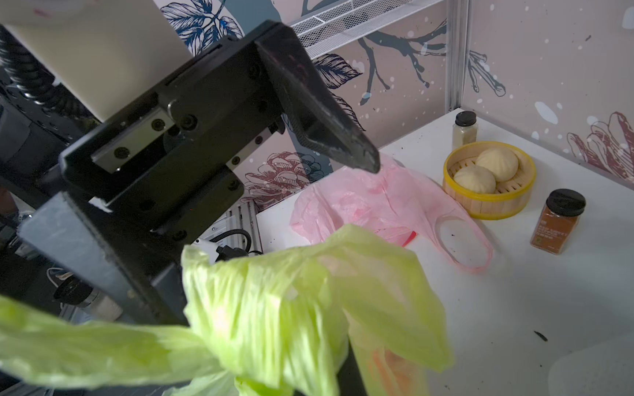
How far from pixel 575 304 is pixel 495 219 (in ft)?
0.55

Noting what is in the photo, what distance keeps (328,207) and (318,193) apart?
0.05m

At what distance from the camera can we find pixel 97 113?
11.3 cm

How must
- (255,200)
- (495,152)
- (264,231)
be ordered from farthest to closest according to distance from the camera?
(255,200)
(264,231)
(495,152)

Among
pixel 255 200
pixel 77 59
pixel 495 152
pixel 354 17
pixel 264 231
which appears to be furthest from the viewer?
pixel 255 200

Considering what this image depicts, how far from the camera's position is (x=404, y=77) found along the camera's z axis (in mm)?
717

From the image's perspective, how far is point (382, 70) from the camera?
685 mm

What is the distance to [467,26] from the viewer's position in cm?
65.4

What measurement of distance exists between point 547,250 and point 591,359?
21.3cm

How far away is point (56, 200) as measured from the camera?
0.323 feet

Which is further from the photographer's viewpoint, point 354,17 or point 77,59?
point 354,17

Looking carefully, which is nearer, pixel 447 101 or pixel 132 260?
pixel 132 260

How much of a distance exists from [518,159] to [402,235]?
0.28 meters

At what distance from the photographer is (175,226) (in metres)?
0.14

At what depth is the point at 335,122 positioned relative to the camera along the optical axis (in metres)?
0.12

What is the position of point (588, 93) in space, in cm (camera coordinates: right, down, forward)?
(55.8, -20.0, 47.6)

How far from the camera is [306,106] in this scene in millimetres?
134

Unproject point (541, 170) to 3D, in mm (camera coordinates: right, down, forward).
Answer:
(496, -57, 522)

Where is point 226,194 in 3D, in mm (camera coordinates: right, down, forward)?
(-55, -2, 154)

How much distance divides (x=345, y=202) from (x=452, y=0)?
0.57 metres

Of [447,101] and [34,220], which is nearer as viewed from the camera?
[34,220]

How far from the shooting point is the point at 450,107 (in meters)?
0.81

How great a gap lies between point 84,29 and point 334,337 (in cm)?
13.2
